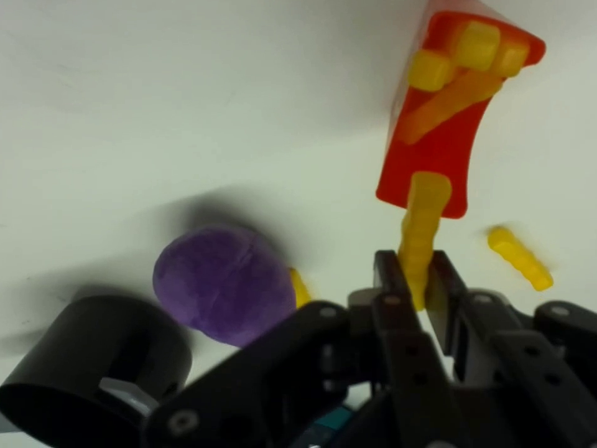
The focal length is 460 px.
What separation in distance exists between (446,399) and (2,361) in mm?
491

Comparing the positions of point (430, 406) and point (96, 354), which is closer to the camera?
point (430, 406)

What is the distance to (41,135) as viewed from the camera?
271mm

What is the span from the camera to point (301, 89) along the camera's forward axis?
22.9 cm

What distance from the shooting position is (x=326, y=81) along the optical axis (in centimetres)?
22.4

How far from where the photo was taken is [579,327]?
10.9 centimetres

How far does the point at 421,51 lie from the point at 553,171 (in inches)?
5.33

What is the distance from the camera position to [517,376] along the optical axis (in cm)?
8.8

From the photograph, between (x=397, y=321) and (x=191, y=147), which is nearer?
(x=397, y=321)

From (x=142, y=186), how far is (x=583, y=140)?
24.8cm

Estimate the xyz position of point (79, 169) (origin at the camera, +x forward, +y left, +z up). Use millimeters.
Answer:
(283, 131, 33)

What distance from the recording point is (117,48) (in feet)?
0.756

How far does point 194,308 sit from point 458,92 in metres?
0.175

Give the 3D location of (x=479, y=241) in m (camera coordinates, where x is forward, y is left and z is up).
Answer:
(0.273, -0.110, -0.010)

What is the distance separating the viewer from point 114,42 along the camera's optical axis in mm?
229

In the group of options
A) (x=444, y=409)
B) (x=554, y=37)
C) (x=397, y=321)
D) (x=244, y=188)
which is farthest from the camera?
(x=244, y=188)

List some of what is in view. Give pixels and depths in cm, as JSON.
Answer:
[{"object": "loose fry", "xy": [519, 258], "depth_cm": 26.6}, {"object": "purple ball", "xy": [224, 282], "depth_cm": 25.3}, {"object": "yellow fry", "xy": [425, 208], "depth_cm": 14.9}, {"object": "red box", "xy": [444, 150], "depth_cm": 18.5}]

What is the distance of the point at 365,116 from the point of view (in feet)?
0.765
